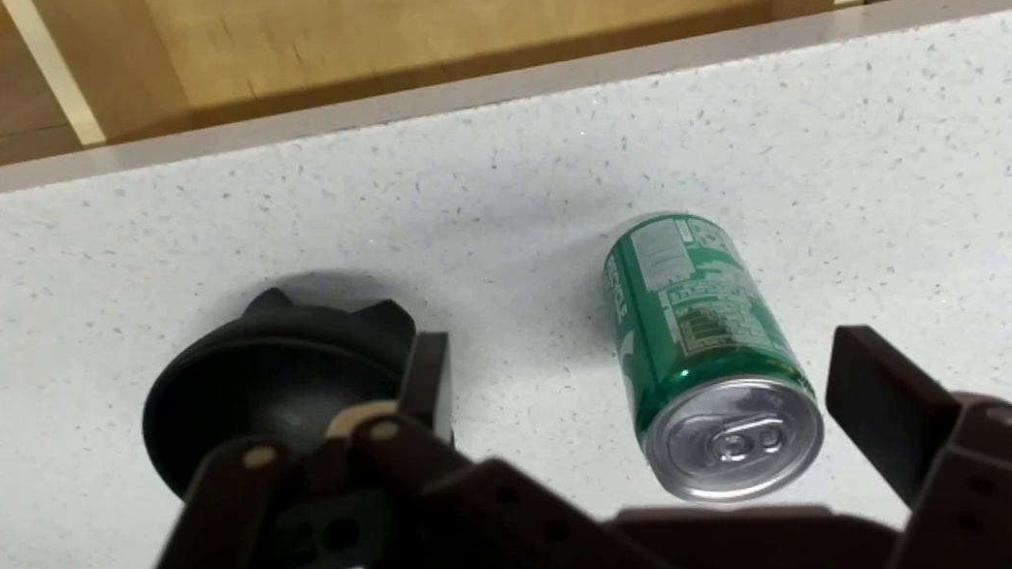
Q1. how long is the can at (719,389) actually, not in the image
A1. roughly 109 mm

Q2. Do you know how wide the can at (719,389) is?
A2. roughly 53 mm

